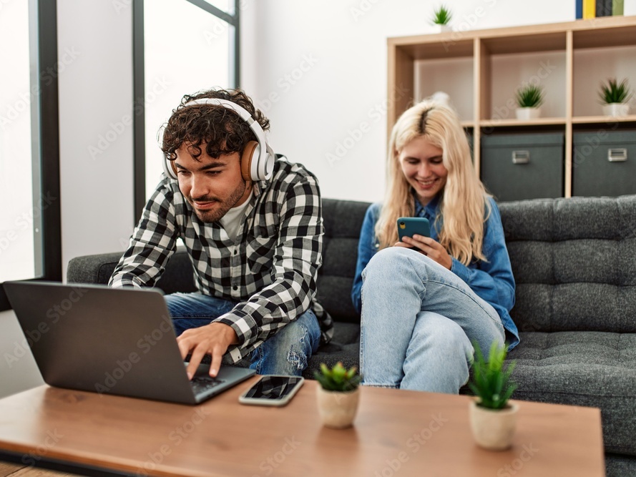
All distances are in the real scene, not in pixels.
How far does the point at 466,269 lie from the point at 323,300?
0.60m

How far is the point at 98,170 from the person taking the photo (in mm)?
2328

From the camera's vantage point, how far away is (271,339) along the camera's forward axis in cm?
144

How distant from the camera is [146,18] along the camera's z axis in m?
2.66

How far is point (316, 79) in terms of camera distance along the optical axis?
3523 mm

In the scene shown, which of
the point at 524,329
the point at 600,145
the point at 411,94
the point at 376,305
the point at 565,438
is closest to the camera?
the point at 565,438

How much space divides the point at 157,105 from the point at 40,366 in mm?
1837

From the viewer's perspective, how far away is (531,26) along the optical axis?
2.79 m

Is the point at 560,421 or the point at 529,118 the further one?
the point at 529,118

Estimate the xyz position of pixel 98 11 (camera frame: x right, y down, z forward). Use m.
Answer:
(-0.82, -0.85, 2.31)

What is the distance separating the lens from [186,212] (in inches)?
64.1

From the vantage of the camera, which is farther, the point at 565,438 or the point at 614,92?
the point at 614,92

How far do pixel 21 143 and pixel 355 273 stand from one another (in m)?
1.18

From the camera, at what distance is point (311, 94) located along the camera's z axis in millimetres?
3535

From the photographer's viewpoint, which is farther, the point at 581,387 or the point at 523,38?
the point at 523,38

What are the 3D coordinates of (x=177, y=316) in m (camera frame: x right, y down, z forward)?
(-0.36, 0.20, 1.61)

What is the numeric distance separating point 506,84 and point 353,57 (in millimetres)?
845

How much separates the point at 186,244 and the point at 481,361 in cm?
102

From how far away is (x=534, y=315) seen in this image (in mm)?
1939

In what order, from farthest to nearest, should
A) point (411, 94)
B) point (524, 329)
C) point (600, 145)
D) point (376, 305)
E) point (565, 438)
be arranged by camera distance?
point (411, 94)
point (600, 145)
point (524, 329)
point (376, 305)
point (565, 438)

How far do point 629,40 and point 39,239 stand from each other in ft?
8.85

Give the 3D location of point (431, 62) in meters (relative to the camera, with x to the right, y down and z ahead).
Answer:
(0.61, -0.94, 3.31)

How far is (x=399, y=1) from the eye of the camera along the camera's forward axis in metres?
3.30
